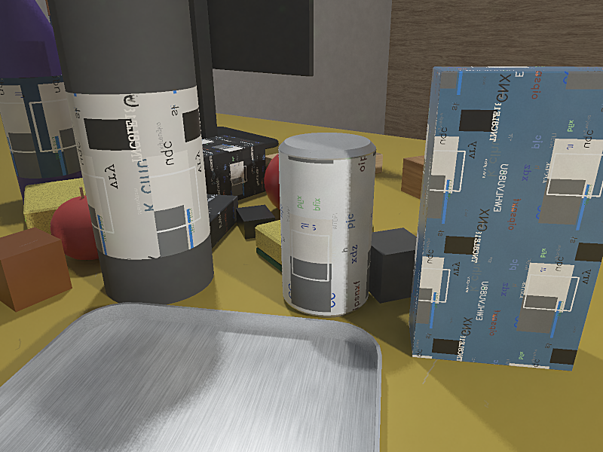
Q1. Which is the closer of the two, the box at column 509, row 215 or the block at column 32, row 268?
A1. box

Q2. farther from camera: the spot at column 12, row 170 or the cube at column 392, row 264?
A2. spot at column 12, row 170

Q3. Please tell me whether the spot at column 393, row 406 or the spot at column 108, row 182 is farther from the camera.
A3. spot at column 108, row 182

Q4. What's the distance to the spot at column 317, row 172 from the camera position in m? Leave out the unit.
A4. 0.284

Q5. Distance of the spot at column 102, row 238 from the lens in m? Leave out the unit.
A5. 0.332

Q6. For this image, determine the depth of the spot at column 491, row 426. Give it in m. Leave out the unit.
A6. 0.237

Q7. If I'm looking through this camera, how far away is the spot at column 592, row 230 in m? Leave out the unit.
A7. 0.240

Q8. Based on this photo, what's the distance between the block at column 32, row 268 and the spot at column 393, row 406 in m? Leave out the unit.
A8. 0.276

